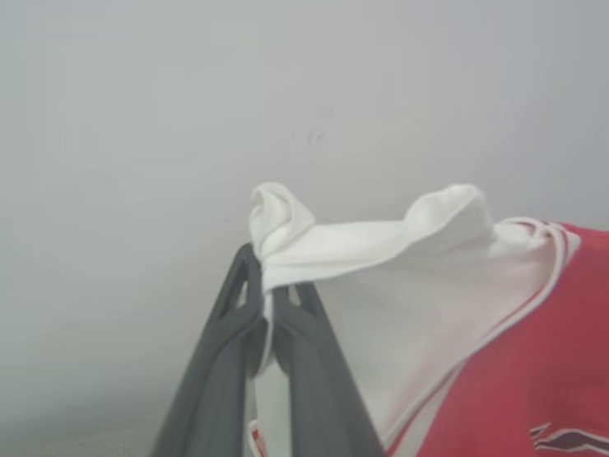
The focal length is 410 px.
Is the point at (98, 68) nearer the camera than the point at (115, 245), or is it the reverse? Return JSON. Answer: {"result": "point at (98, 68)"}
is the point at (97, 319) closer than 250 millimeters to the camera
Return JSON. Answer: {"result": false}
Determine the distance from the point at (16, 193) to the point at (30, 251). [millimeters] A rough figure will do. Return JSON. Answer: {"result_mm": 63}
What's the distance between the point at (115, 245) and the point at (97, 319)? [millimeters] A rough figure will do. Return JSON. Answer: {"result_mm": 96}
